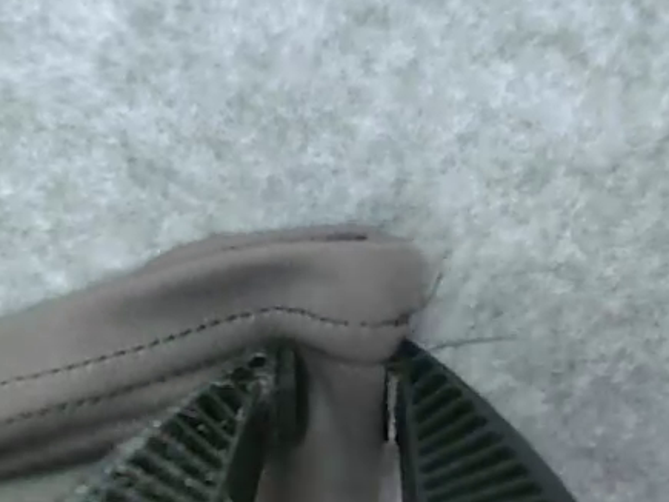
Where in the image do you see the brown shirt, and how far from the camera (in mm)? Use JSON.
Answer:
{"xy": [85, 378], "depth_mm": 118}

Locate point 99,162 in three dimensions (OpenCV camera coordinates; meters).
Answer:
(-0.038, -0.014, 0.113)

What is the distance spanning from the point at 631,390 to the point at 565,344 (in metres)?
0.015

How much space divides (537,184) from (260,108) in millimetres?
46

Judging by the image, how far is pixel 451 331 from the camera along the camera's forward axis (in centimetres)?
12.0

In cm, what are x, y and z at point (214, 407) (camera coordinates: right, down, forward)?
(-1.9, 2.5, 11.1)

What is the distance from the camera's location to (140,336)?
11.8 cm

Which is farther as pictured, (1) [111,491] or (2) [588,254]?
(2) [588,254]

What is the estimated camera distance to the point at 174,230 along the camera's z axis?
116 millimetres

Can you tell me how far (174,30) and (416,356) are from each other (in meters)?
0.064

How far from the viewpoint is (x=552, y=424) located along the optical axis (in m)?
0.125

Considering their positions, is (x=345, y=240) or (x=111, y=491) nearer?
(x=111, y=491)

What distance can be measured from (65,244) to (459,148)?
0.218 ft

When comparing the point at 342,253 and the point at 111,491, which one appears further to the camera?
the point at 342,253

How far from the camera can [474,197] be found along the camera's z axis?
115 mm

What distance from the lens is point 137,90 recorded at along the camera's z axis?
11.0 cm

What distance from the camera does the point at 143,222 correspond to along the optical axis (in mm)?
116

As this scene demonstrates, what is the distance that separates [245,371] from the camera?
0.389 feet
